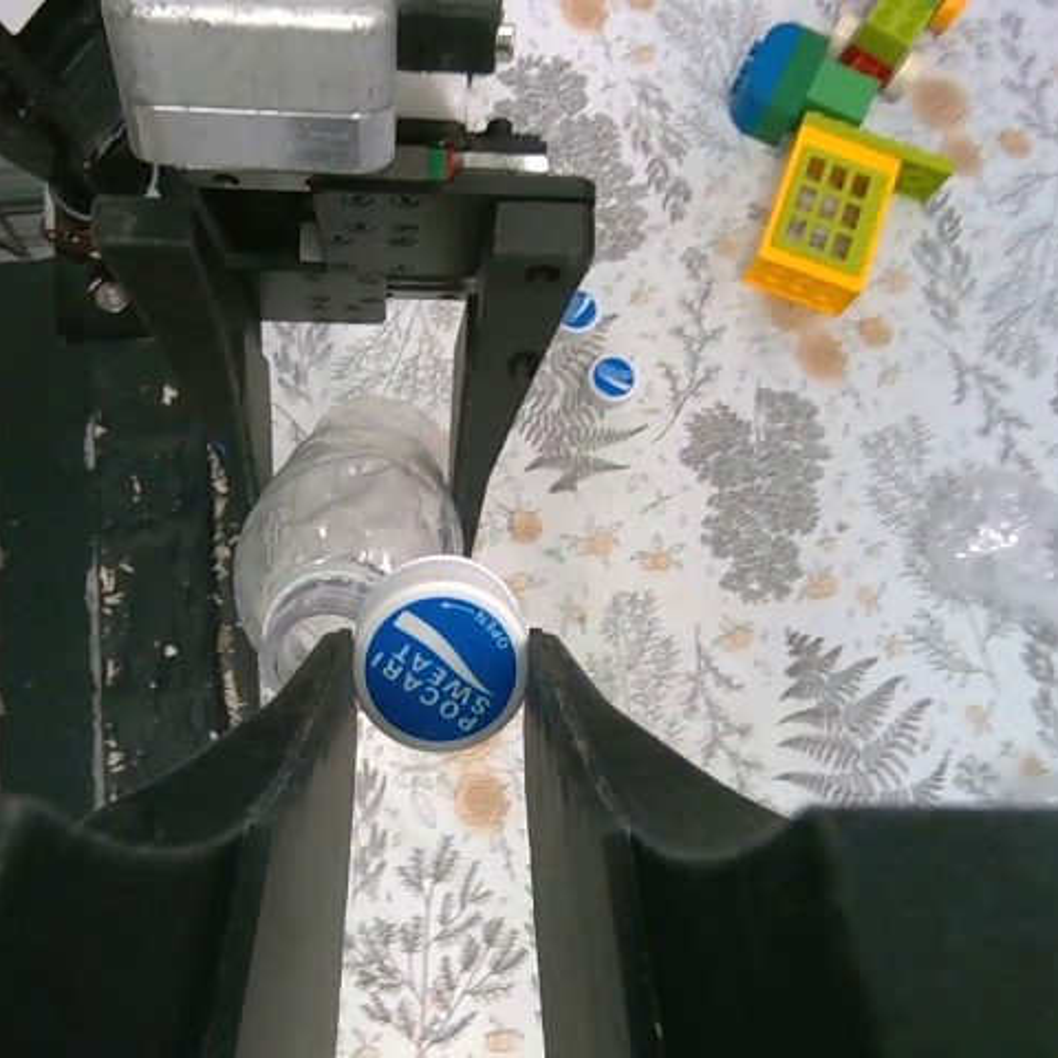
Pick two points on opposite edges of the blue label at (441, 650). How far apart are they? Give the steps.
True size ~ 2.4 cm
Endpoints: (441, 598), (441, 741)
Size in the image = 741 - 598 = 143 px
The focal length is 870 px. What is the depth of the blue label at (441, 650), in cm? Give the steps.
Distance from the camera = focal length * true size / size in the image = 870 * 2.4 / 143 = 14.6 cm
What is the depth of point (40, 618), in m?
0.477
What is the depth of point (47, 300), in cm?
51.5
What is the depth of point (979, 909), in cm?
3.2
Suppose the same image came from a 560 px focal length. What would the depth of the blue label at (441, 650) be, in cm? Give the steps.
Distance from the camera = focal length * true size / size in the image = 560 * 2.4 / 143 = 9.4 cm
